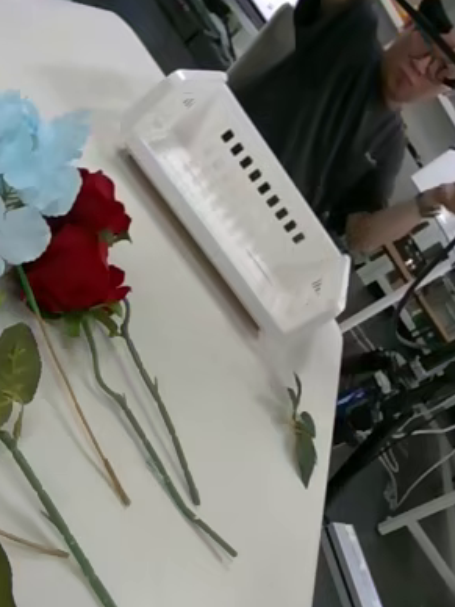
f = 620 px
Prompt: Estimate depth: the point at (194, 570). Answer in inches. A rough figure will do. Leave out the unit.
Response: 18

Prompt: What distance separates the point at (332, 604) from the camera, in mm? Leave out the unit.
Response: 2159

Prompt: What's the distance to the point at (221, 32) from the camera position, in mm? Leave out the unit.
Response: 4918

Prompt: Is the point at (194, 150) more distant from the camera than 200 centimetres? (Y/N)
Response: N

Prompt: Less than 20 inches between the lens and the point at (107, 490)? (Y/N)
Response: Y

